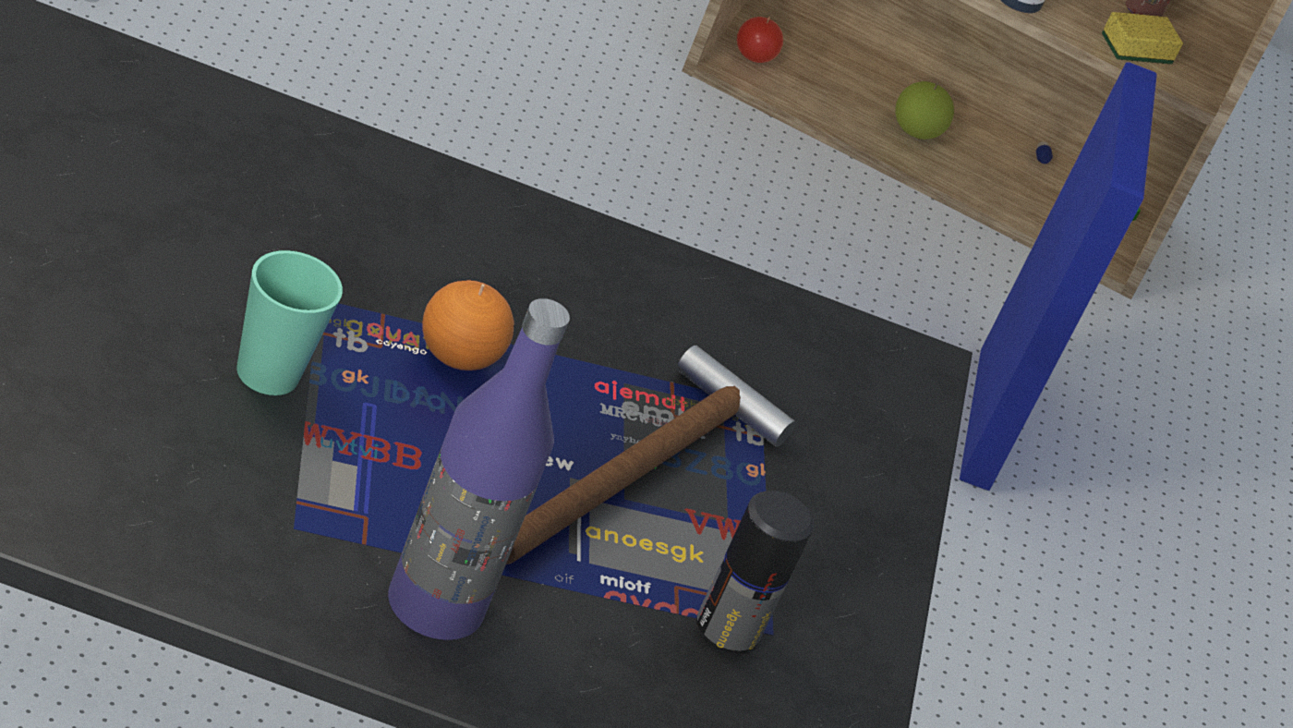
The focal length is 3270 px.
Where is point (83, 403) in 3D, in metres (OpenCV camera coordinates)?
(-0.437, 0.030, 2.537)

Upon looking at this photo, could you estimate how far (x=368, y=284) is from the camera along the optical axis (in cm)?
275.2

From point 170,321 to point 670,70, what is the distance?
6.317 feet

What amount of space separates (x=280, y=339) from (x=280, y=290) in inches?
2.38

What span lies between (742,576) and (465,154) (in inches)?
69.78

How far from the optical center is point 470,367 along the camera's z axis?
268.2cm

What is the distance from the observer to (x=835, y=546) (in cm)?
268.9

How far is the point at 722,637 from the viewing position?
8.340 feet

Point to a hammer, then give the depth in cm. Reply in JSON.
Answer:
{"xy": [658, 446], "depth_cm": 267.4}

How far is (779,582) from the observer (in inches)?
98.72

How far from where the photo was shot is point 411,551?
2.44 m

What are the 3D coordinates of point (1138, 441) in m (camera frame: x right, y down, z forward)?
(0.630, 0.099, 4.190)

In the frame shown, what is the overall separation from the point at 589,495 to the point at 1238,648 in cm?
155.9

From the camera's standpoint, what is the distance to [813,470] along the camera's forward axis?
2752mm

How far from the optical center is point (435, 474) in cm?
239.9

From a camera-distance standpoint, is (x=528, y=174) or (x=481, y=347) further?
(x=528, y=174)

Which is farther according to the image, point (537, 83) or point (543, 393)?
point (537, 83)

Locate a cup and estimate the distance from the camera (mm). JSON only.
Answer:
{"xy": [284, 319], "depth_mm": 2548}

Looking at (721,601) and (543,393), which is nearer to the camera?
(543,393)
